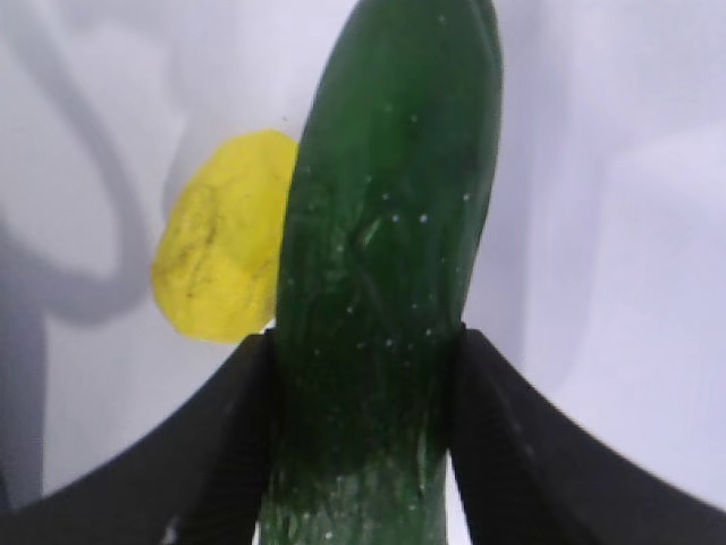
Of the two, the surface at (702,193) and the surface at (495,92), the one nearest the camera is the surface at (495,92).
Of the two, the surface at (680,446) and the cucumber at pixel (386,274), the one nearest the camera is the cucumber at pixel (386,274).
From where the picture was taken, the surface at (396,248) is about 0.100 meters away.
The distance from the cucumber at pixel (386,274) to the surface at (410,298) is 0.007 meters.
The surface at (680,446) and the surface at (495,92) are 0.163 meters apart.
